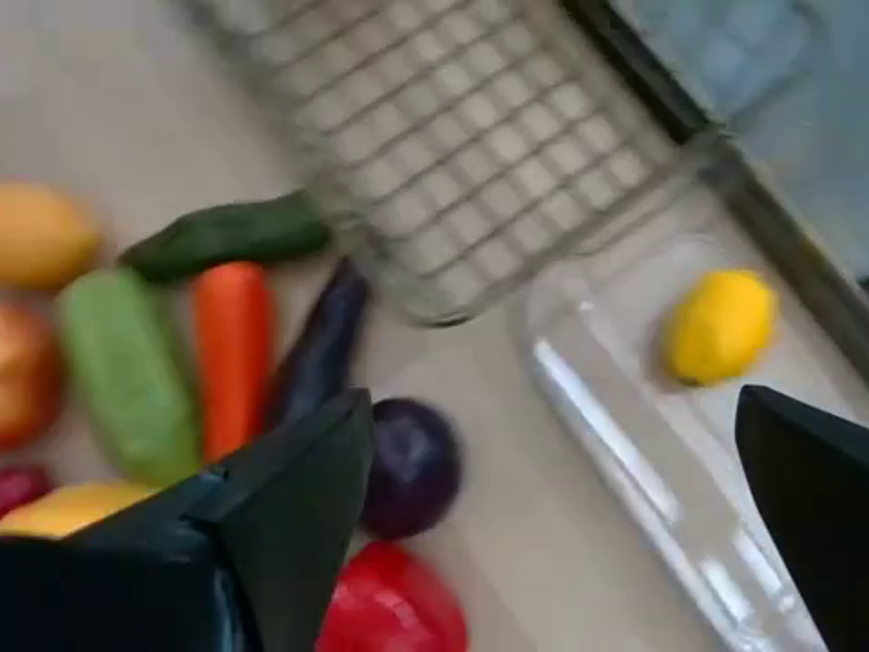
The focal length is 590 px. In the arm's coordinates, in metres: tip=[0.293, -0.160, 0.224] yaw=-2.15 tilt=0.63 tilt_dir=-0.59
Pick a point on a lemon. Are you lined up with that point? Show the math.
Lemon: at (719, 328)
Where the gripper would land if lowered straight down: (512, 469)
Gap right in the image ≈ 0.107 m
Gap up in the image ≈ 0.069 m
Image right, in the arm's axes = (cos(yaw), sin(yaw)) = (cos(-2.15), sin(-2.15)) = (-0.547, -0.837)
Image up, in the arm's axes = (-sin(yaw), cos(yaw)) = (0.837, -0.547)
Move = gap right · image right + gap up · image up = 0.107 · (-0.547, -0.837) + 0.069 · (0.837, -0.547) = (-0.001, -0.127) m
Target = tip + move = (0.293, -0.160) + (-0.001, -0.127) = (0.292, -0.287) m
Distance to move = √((-0.001)² + (-0.127)²) = 0.127 m
Lined up (within 0.02 m)? 0.127 ≥ 0.02, so no
